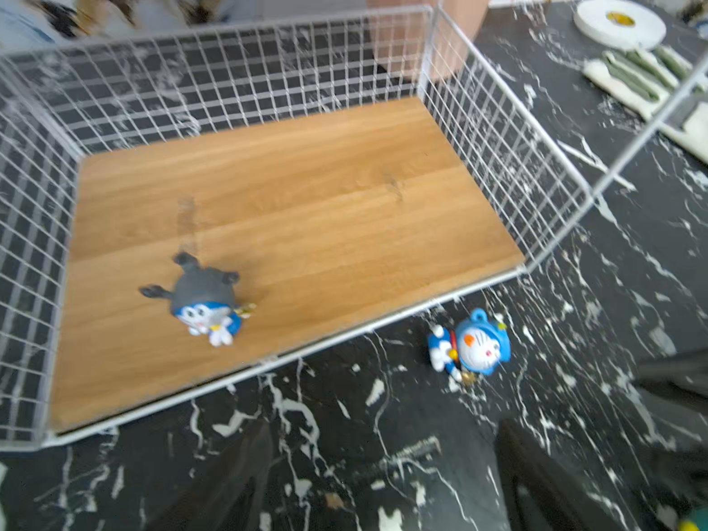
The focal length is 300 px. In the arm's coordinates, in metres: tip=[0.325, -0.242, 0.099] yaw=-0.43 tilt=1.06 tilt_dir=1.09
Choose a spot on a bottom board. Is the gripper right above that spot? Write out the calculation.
Bottom board: pixel (350, 218)
Going straight down, the gripper lands at: (370, 454)
Error right in the image ~ -0.020 m
Error up in the image ~ 0.138 m
Image right, in the arm's axes = (cos(yaw), sin(yaw)) = (cos(-0.43), sin(-0.43)) = (0.909, -0.417)
Image up, in the arm's axes = (-sin(yaw), cos(yaw)) = (0.417, 0.909)
Move = error right * image right + error up * image up = -0.020 * (0.909, -0.417) + 0.138 * (0.417, 0.909) = (0.039, 0.134) m
New position = tip + move = (0.325, -0.242) + (0.039, 0.134) = (0.364, -0.108) m
Length of the move = sqrt(0.039**2 + 0.134**2) = 0.140 m
Lined up (within 0.02 m)? 0.140 >= 0.02, so no
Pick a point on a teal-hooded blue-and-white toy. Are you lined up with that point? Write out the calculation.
Teal-hooded blue-and-white toy: pixel (470, 350)
Going straight down, the gripper lands at: (370, 454)
Error right in the image ~ 0.052 m
Error up in the image ~ 0.043 m
Image right, in the arm's axes = (cos(yaw), sin(yaw)) = (cos(-0.43), sin(-0.43)) = (0.909, -0.417)
Image up, in the arm's axes = (-sin(yaw), cos(yaw)) = (0.417, 0.909)
Move = error right * image right + error up * image up = 0.052 * (0.909, -0.417) + 0.043 * (0.417, 0.909) = (0.065, 0.017) m
New position = tip + move = (0.325, -0.242) + (0.065, 0.017) = (0.390, -0.225) m
Length of the move = sqrt(0.065**2 + 0.017**2) = 0.067 m
Lined up (within 0.02 m)? 0.067 >= 0.02, so no
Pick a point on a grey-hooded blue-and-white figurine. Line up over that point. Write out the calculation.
Grey-hooded blue-and-white figurine: pixel (203, 305)
Going straight down, the gripper lands at: (370, 454)
Error right in the image ~ -0.084 m
Error up in the image ~ 0.054 m
Image right, in the arm's axes = (cos(yaw), sin(yaw)) = (cos(-0.43), sin(-0.43)) = (0.909, -0.417)
Image up, in the arm's axes = (-sin(yaw), cos(yaw)) = (0.417, 0.909)
Move = error right * image right + error up * image up = -0.084 * (0.909, -0.417) + 0.054 * (0.417, 0.909) = (-0.054, 0.084) m
New position = tip + move = (0.325, -0.242) + (-0.054, 0.084) = (0.271, -0.158) m
Length of the move = sqrt((-0.054)**2 + 0.084**2) = 0.100 m
Lined up before the move (within 0.02 m)? 0.100 >= 0.02, so no
